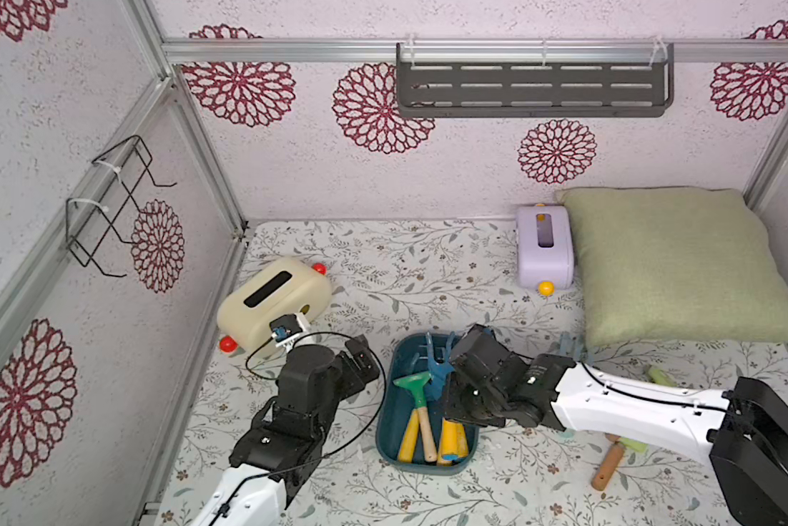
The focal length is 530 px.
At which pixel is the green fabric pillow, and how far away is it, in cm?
(656, 267), 98.5 cm
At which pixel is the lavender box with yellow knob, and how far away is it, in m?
(545, 249), 1.062 m
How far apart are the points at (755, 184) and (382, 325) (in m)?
0.873
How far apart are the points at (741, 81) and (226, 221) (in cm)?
113.8
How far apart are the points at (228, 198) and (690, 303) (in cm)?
99.6
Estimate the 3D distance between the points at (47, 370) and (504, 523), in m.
0.683
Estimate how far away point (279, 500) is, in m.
0.557
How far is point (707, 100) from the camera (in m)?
1.061
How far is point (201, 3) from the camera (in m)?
0.903
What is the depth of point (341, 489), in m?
0.860
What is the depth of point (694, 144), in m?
1.143
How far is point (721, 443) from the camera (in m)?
0.461
